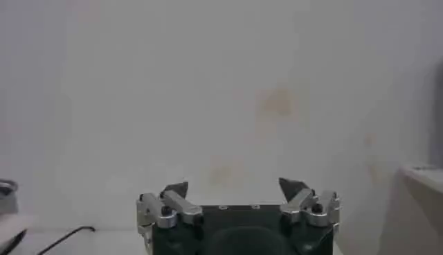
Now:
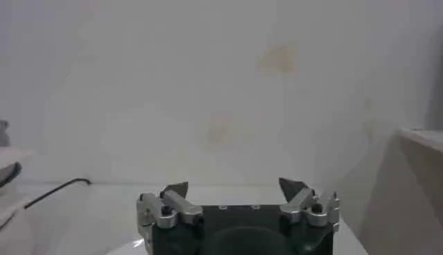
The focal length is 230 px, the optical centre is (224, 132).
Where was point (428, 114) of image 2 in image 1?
[430, 152]
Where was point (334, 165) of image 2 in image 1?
[339, 205]
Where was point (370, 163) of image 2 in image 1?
[376, 203]
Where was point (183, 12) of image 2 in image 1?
[184, 66]
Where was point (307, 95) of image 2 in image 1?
[307, 138]
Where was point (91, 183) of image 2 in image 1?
[95, 230]
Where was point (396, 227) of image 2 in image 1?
out of view
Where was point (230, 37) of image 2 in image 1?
[229, 87]
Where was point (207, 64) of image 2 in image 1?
[208, 112]
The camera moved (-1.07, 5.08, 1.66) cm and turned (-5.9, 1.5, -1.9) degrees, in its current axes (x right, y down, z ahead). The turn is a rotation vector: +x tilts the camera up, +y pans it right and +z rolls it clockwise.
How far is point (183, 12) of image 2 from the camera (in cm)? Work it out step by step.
Same point in image 1: (184, 66)
Lens distortion: small
Corrected for the turn = (184, 66) rotated by (5.9, -1.5, 1.9) degrees = (179, 38)
Parallax in y = 38 − 12 = 26 px
Pixels from centre = 38 − 132 = -94 px
Depth = (focal length × move down − pixels from centre × move ahead) ÷ parallax = (230 × 5.08 − (-94) × 1.66) ÷ 26 = (1168.4 − (-156.04)) ÷ 26 = 1324.44 ÷ 26 = 50.9 cm
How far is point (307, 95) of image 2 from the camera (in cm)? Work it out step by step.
Same point in image 1: (307, 138)
Lens distortion: small
Corrected for the turn = (307, 138) rotated by (5.9, -1.5, 1.9) degrees = (301, 117)
Parallax in y = 117 − 95 = 22 px
Pixels from centre = 117 − 132 = -15 px
Depth = (focal length × move down − pixels from centre × move ahead) ÷ parallax = (230 × 5.08 − (-15) × 1.66) ÷ 22 = (1168.4 − (-24.9)) ÷ 22 = 1193.3 ÷ 22 = 54.2 cm
